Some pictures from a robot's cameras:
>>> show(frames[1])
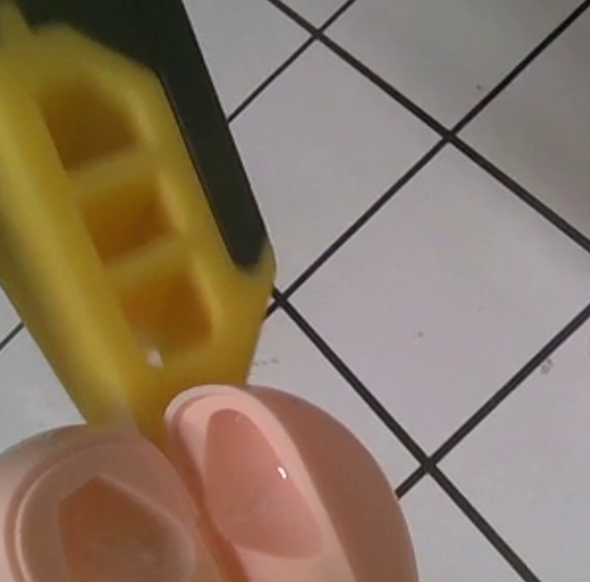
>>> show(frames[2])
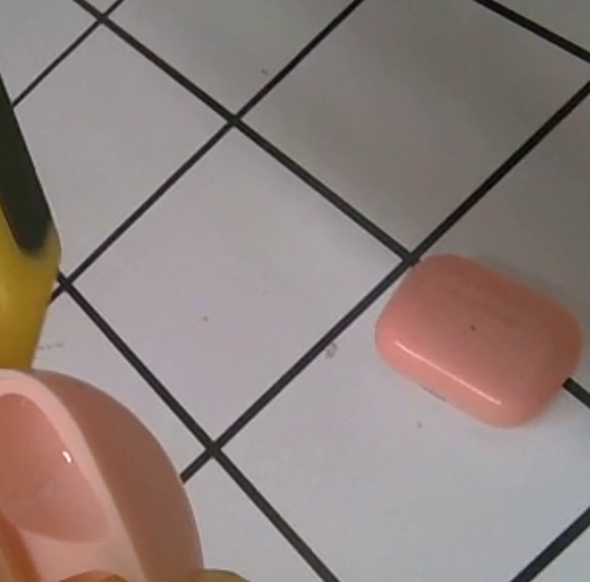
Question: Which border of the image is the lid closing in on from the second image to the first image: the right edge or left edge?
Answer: Right edge.

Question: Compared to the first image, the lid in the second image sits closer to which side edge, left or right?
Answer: Left.

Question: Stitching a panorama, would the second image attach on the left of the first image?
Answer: No.

